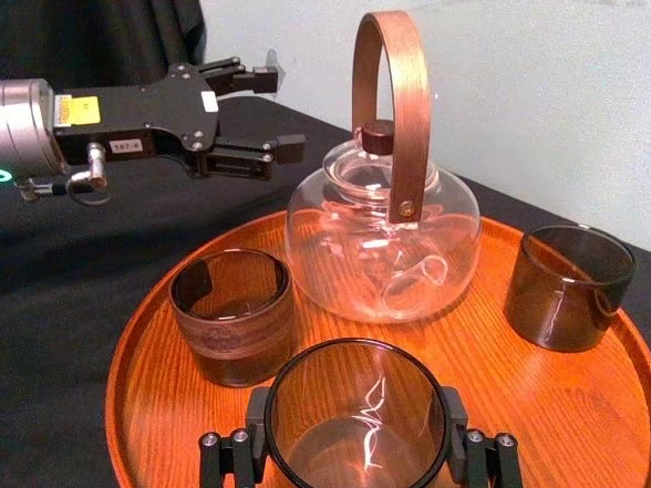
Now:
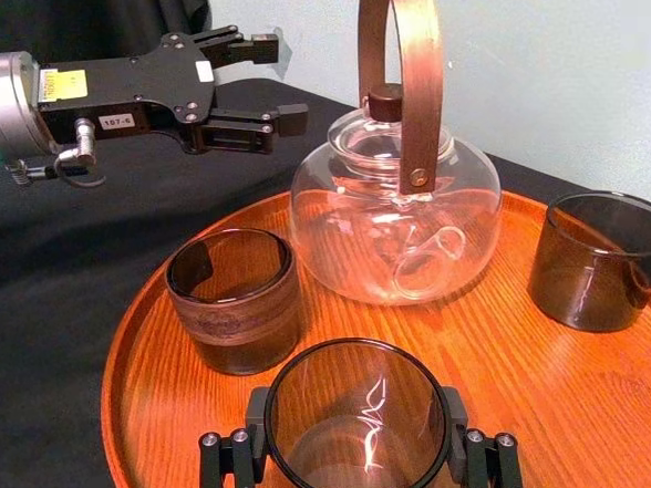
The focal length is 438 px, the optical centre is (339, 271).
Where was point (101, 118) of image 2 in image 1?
[111, 143]
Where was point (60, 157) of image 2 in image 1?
[72, 179]
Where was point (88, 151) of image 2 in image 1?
[99, 174]
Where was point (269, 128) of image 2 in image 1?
[269, 157]
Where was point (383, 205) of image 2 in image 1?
[373, 230]
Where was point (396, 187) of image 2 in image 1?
[386, 216]
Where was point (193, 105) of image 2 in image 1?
[199, 134]
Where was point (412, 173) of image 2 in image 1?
[401, 204]
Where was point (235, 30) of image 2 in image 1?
[237, 62]
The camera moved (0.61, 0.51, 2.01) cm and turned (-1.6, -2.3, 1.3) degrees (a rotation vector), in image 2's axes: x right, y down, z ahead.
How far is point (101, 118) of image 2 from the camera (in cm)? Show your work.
Match in image 1: (111, 143)
Lens distortion: small
Corrected for the turn = (111, 143) rotated by (1.6, 2.3, -1.3) degrees = (128, 137)
Parallax in x = 128 - 101 = 27 px
Pixels from centre = 128 - 339 = -211 px
Depth = (focal length * move right - pixels from centre * move ahead) / parallax = (438 * 0.61 - (-211) * 2.01) / 27 = (267.18 - (-424.11)) / 27 = 691.29 / 27 = 25.6 cm
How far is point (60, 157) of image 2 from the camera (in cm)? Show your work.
Match in image 1: (72, 179)
Lens distortion: small
Corrected for the turn = (72, 179) rotated by (1.6, 2.3, -1.3) degrees = (92, 174)
Parallax in x = 92 - 60 = 32 px
Pixels from centre = 92 - 339 = -247 px
Depth = (focal length * move right - pixels from centre * move ahead) / parallax = (438 * 0.61 - (-247) * 2.01) / 32 = (267.18 - (-496.47)) / 32 = 763.65 / 32 = 23.9 cm
